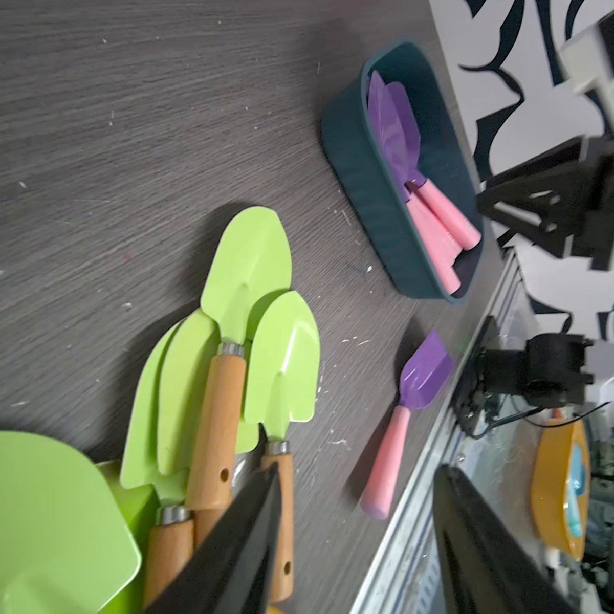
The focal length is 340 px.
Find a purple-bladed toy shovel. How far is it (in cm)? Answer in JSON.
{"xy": [429, 367], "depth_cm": 41.1}
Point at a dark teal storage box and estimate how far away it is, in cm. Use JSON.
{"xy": [350, 146], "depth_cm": 29.6}
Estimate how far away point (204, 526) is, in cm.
18.9
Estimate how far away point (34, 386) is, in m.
0.161
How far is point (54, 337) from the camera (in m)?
0.168
